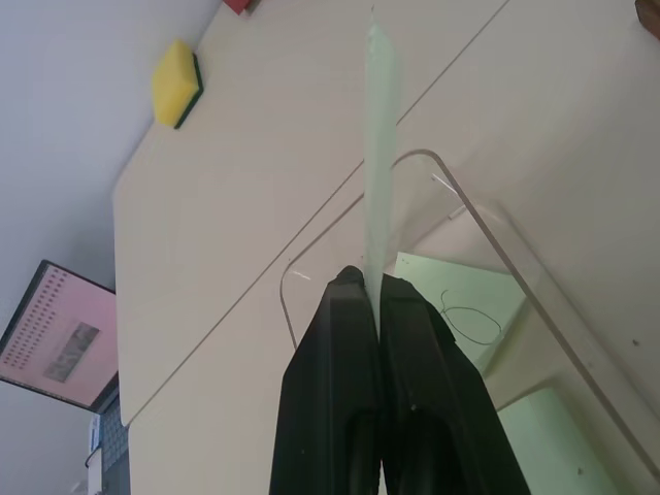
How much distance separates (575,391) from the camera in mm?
144

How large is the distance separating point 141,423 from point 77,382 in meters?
0.634

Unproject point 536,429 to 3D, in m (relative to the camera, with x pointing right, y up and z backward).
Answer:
(0.074, -0.064, -0.143)

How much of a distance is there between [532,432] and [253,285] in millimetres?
223

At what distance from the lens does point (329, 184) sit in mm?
283

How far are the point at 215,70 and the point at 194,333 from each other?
32.6cm

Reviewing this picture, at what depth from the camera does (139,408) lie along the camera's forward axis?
405mm

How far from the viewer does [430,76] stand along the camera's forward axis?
0.241 m

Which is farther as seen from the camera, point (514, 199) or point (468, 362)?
point (514, 199)

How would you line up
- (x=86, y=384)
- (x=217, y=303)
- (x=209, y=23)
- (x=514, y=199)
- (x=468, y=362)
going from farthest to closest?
1. (x=86, y=384)
2. (x=209, y=23)
3. (x=217, y=303)
4. (x=514, y=199)
5. (x=468, y=362)

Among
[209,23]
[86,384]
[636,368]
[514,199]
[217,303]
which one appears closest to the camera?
[636,368]

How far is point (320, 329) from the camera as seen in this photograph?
0.071 m

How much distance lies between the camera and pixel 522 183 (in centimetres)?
18.3

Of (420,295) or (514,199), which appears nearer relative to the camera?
(420,295)

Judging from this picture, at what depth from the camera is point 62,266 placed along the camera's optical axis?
0.728 m

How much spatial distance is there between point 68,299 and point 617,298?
0.842 meters

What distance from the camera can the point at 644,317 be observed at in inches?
5.48

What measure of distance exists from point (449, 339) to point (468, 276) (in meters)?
0.122

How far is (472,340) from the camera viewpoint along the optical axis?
17.3 centimetres

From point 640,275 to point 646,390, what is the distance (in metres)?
0.040

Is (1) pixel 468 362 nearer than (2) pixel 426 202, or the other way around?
(1) pixel 468 362

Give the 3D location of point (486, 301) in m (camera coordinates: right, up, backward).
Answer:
(0.068, -0.022, -0.175)

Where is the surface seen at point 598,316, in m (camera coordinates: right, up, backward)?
(0.099, -0.024, -0.148)
